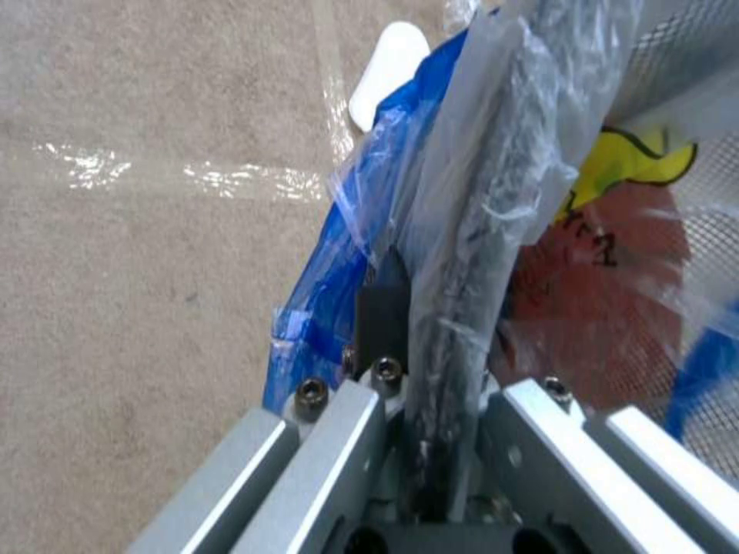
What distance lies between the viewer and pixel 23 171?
1.364 ft

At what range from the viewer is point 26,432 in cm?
35.5

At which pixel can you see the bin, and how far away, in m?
(616, 285), 0.182 m

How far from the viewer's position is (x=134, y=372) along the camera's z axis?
407mm

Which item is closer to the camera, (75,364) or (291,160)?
(75,364)

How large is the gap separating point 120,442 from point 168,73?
37.3 centimetres

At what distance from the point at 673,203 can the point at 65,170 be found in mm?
566

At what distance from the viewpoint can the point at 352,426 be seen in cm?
7.8

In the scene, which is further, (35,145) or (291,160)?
(291,160)

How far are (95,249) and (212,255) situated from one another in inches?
4.95

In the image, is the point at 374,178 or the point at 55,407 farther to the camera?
the point at 55,407

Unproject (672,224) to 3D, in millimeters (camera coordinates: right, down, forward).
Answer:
(142, -18, 175)

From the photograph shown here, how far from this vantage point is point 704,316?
172 mm

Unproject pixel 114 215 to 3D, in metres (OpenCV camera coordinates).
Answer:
(-0.304, -0.053, 0.443)

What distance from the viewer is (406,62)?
741 mm

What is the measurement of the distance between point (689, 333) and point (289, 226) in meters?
0.458

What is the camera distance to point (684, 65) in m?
0.131

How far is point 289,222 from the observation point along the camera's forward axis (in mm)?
543
